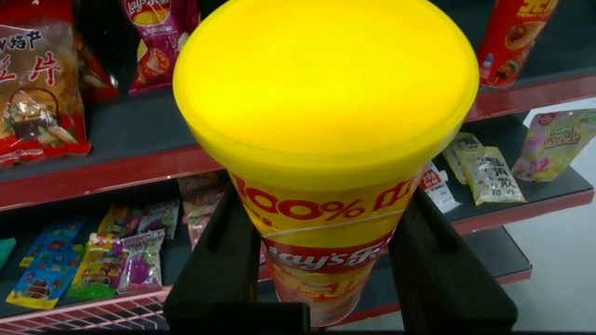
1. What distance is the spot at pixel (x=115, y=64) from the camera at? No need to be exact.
0.56 m
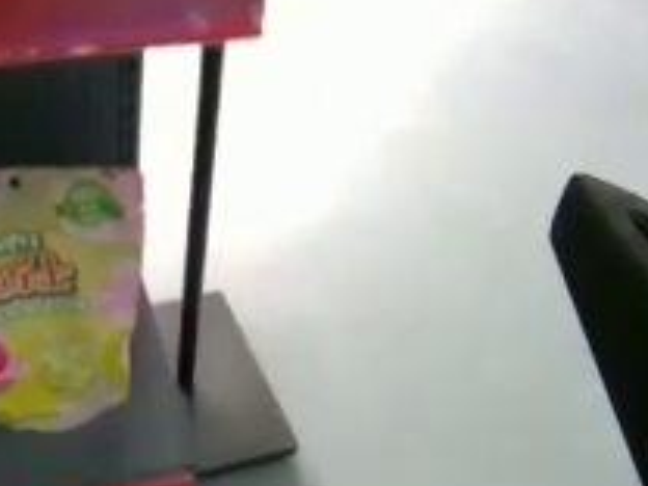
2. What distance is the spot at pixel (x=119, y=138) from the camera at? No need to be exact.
0.88 m
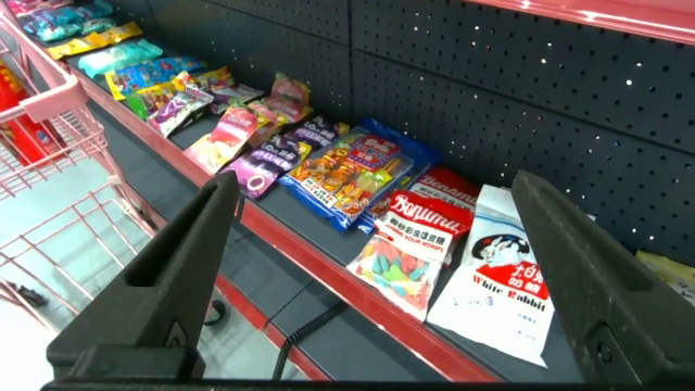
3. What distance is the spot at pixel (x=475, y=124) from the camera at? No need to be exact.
0.59 m
